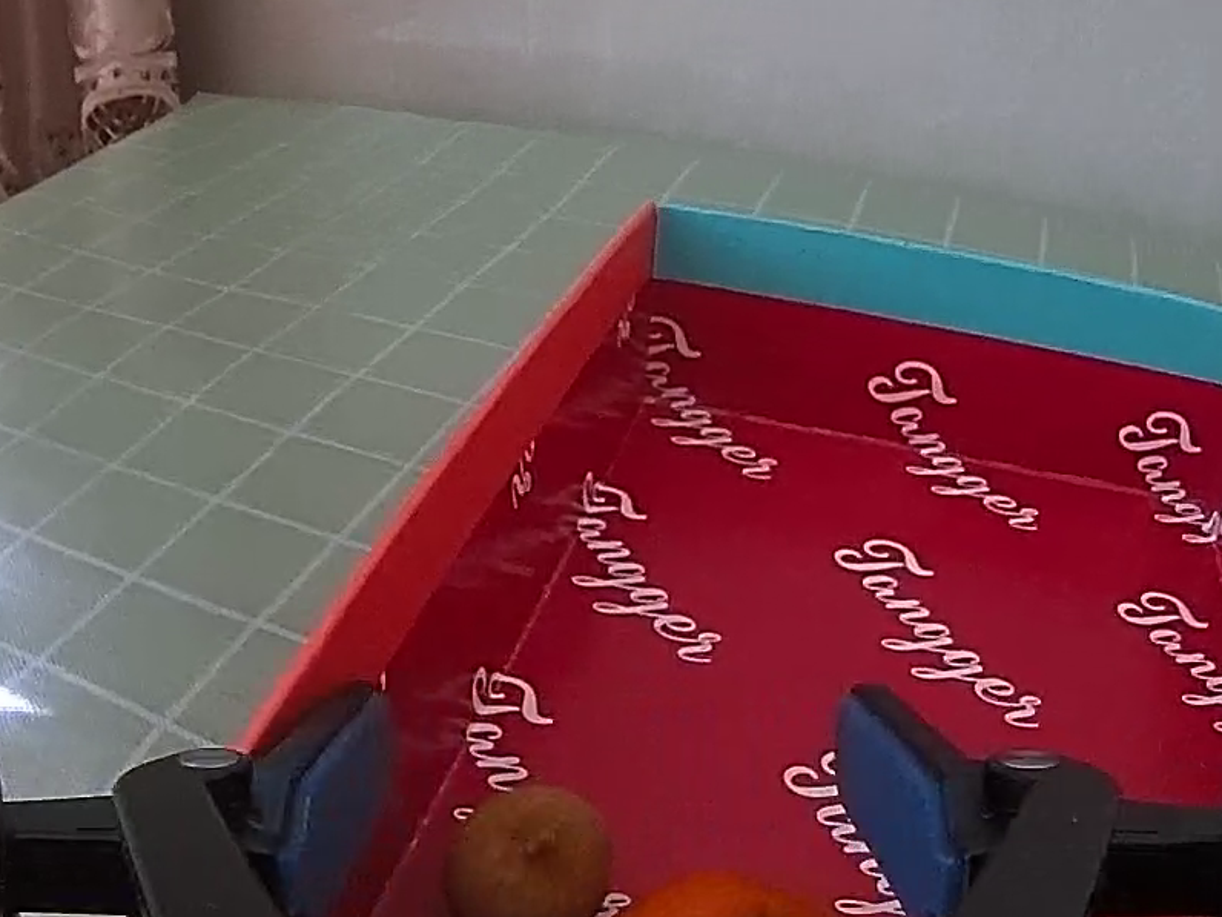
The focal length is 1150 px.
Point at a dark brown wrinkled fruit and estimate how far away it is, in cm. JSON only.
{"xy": [527, 862], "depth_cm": 16.4}
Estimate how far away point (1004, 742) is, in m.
0.214
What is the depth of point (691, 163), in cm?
48.6
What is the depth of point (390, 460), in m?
0.293
